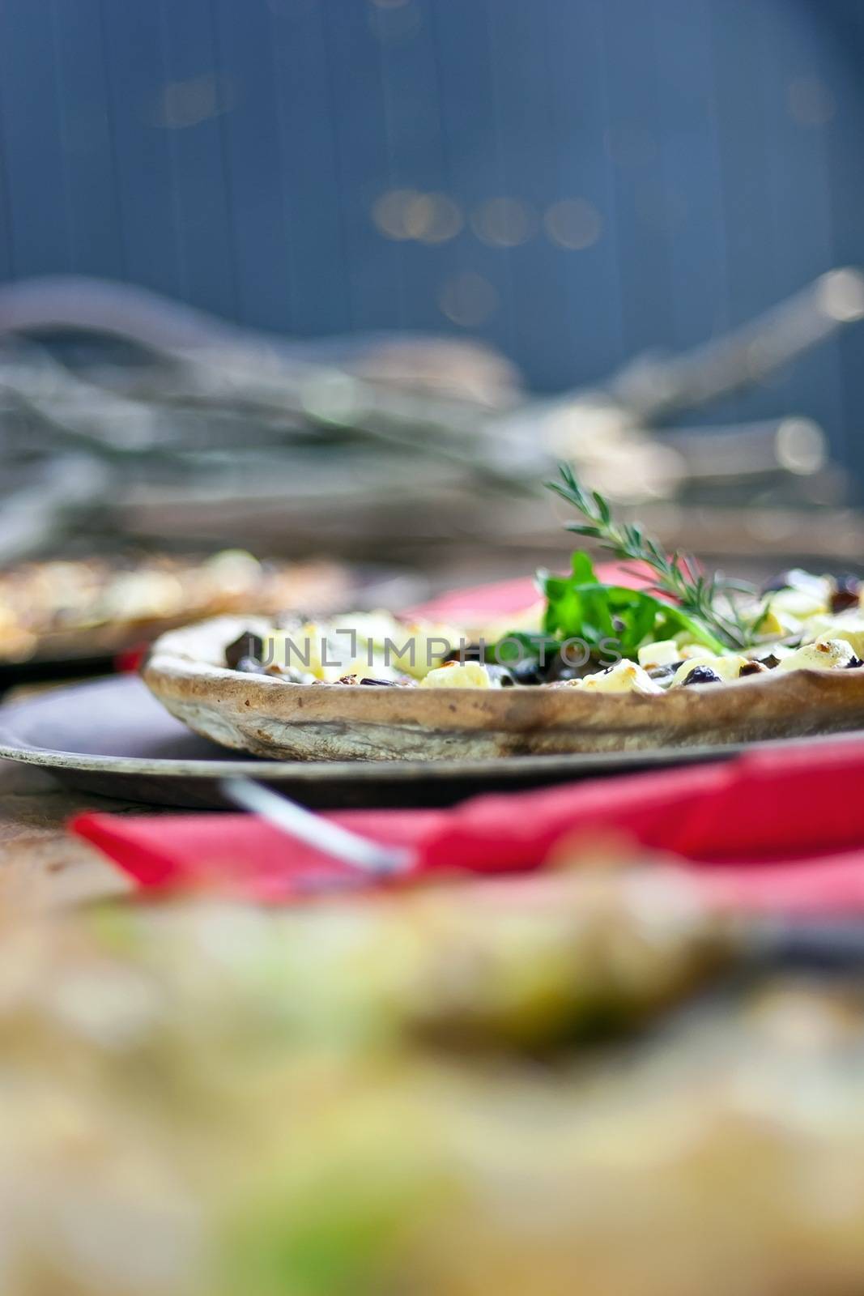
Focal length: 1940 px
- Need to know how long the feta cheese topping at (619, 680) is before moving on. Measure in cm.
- 2.8 cm
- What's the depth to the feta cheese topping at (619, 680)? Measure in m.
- 0.631 m
